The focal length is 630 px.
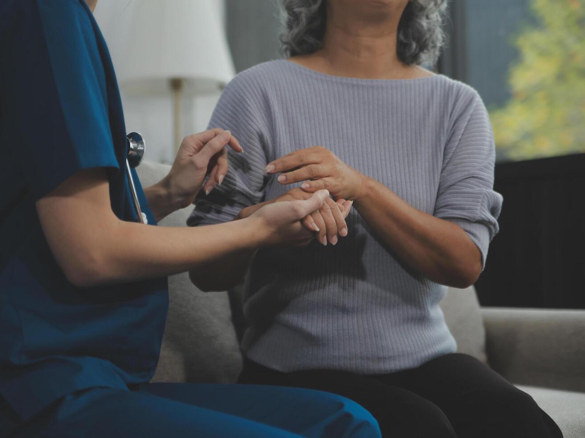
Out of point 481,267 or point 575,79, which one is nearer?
point 481,267

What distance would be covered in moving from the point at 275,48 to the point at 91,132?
8.06ft

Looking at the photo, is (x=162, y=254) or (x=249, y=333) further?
(x=249, y=333)

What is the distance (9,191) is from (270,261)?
1.68ft

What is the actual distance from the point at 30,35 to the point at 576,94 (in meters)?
1.93

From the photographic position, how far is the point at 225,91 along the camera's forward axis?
1.15 m

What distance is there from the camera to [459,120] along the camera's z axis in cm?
117

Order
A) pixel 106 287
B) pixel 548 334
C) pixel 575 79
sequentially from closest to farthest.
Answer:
pixel 106 287 → pixel 548 334 → pixel 575 79

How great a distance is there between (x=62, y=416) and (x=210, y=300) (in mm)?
671

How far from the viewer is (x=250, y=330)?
1.13m

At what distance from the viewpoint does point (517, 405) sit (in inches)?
36.1

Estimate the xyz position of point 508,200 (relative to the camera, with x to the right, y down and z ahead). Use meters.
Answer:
(0.71, -0.06, 2.05)

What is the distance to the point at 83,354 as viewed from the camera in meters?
0.68

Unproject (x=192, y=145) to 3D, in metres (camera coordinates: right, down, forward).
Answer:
(-0.16, -0.11, 0.98)

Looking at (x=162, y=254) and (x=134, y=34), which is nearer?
(x=162, y=254)

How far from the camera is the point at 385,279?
3.51 feet

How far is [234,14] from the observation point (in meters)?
3.07

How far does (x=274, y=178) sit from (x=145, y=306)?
0.43m

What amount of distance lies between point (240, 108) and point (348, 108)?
0.20 metres

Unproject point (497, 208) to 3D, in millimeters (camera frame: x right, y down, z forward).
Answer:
(371, -20, 1128)

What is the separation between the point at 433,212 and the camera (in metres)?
1.13

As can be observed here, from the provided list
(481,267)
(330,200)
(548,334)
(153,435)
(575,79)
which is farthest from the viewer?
(575,79)

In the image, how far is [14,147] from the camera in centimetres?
64
